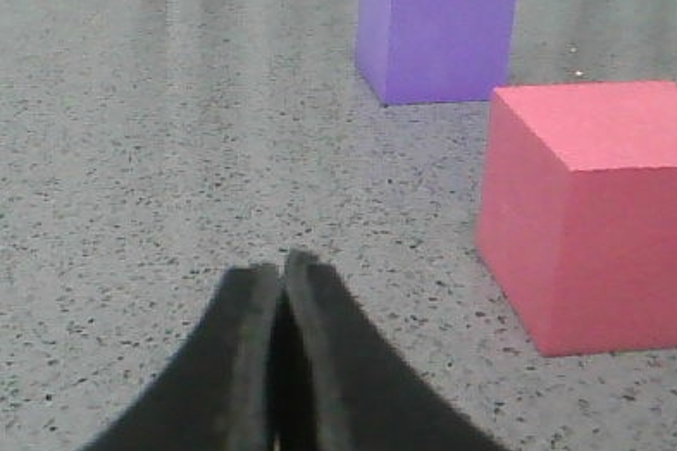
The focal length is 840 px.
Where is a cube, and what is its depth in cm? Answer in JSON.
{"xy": [629, 210], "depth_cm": 22.2}
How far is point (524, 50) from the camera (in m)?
0.49
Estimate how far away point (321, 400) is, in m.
0.08
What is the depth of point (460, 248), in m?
0.29
